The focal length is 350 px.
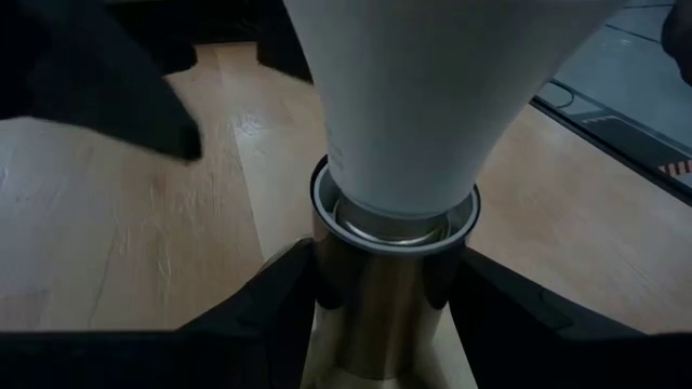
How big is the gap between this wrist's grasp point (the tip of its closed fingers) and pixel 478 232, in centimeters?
8.7

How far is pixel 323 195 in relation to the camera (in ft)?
0.27

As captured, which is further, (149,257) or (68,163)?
(68,163)

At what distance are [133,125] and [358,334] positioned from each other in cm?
8.4

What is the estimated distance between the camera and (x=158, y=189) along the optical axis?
0.19 m

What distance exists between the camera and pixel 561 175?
218 mm

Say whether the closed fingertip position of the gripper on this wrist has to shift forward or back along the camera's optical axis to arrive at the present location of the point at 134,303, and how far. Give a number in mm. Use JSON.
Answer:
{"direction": "forward", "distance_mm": 27}

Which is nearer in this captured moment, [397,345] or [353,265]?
[353,265]

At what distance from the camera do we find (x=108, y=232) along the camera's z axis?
161mm

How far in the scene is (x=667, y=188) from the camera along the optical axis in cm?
21.7

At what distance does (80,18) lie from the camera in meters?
0.09

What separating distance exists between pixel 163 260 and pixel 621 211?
0.24m

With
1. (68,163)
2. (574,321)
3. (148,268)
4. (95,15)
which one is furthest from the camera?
(68,163)

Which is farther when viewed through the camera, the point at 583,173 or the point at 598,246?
the point at 583,173

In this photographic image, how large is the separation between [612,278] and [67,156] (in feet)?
0.97

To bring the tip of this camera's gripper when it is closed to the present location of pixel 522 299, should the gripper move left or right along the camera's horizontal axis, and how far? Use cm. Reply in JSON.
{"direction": "right", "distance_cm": 2.4}

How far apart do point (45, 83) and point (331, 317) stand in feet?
0.37

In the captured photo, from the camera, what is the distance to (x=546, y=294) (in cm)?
7.1

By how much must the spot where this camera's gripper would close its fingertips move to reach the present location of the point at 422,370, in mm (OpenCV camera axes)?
(15, 41, 12)

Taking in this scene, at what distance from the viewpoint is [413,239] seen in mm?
75

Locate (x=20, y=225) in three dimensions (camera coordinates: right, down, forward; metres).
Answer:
(-0.153, 0.013, 0.161)

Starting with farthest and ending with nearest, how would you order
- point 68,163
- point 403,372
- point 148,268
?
1. point 68,163
2. point 148,268
3. point 403,372

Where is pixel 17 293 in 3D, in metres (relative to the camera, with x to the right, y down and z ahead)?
(-0.130, 0.037, 0.136)

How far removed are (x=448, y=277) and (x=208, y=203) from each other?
0.14 m

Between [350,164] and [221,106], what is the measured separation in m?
0.23

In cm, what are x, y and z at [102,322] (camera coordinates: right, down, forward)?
(-9.2, 4.7, 12.9)

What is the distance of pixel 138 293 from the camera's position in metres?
0.14
